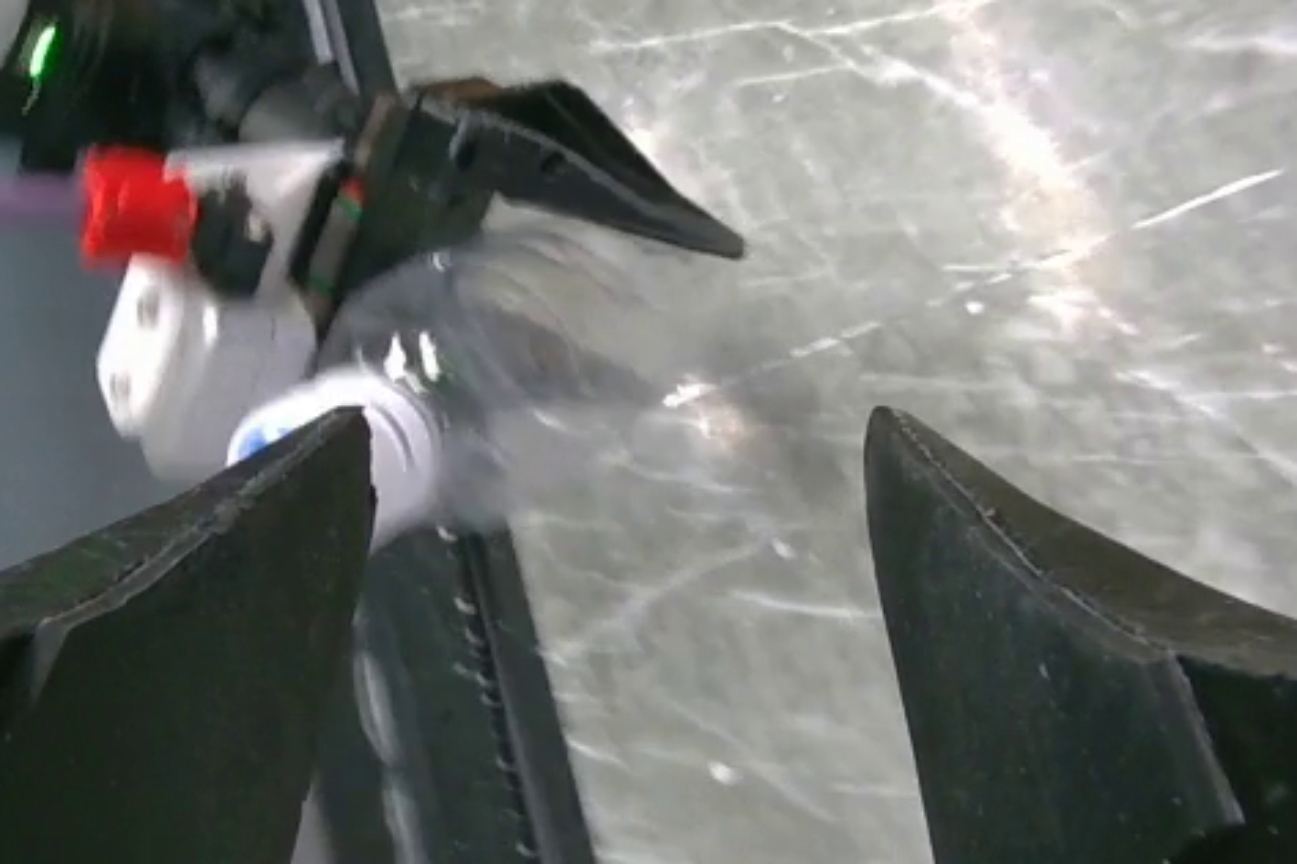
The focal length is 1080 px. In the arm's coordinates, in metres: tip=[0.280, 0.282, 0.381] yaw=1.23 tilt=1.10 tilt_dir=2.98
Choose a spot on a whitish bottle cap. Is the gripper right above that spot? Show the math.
Whitish bottle cap: pixel (404, 432)
Spot straight below the gripper: (917, 491)
Gap right in the image ≈ -0.061 m
Gap up in the image ≈ 0.005 m
Image right, in the arm's axes = (cos(yaw), sin(yaw)) = (cos(1.23), sin(1.23)) = (0.334, 0.942)
Image up, in the arm's axes = (-sin(yaw), cos(yaw)) = (-0.942, 0.334)
Move = gap right · image right + gap up · image up = -0.061 · (0.334, 0.942) + 0.005 · (-0.942, 0.334) = (-0.025, -0.056) m
New position = tip + move = (0.280, 0.282) + (-0.025, -0.056) = (0.255, 0.226) m
Distance to move = √((-0.025)² + (-0.056)²) = 0.061 m
Lined up (within 0.02 m)? 0.061 ≥ 0.02, so no
